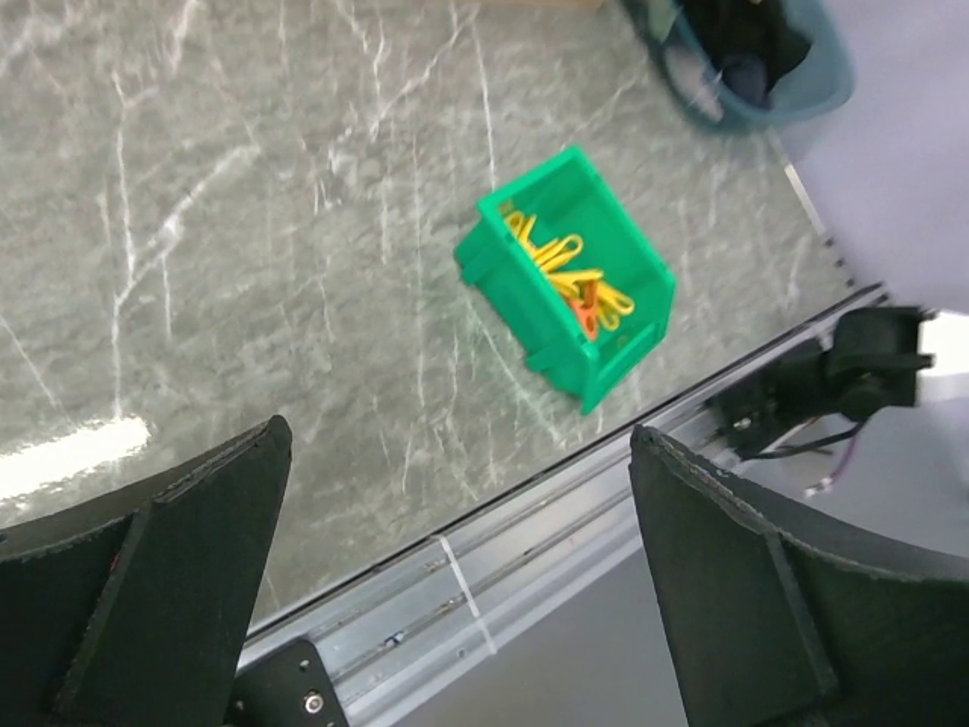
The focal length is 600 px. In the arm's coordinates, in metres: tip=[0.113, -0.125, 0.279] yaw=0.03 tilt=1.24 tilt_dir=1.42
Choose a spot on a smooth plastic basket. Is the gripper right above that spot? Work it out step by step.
Smooth plastic basket: at (563, 190)
Spot straight below the gripper: (279, 508)
Error right in the picture ≈ 0.191 m
Error up in the picture ≈ 0.267 m
Picture right, in the arm's axes = (cos(yaw), sin(yaw)) = (cos(0.03), sin(0.03)) = (1.000, 0.030)
Picture up, in the arm's axes = (-sin(yaw), cos(yaw)) = (-0.030, 1.000)
Move = error right × picture right + error up × picture up = 0.191 × (1.000, 0.030) + 0.267 × (-0.030, 1.000) = (0.183, 0.273) m
Goal = tip + move = (0.113, -0.125) + (0.183, 0.273) = (0.296, 0.148) m
Length of the move = √(0.183² + 0.273²) = 0.329 m
Lined up (within 0.02 m)? 0.329 ≥ 0.02, so no
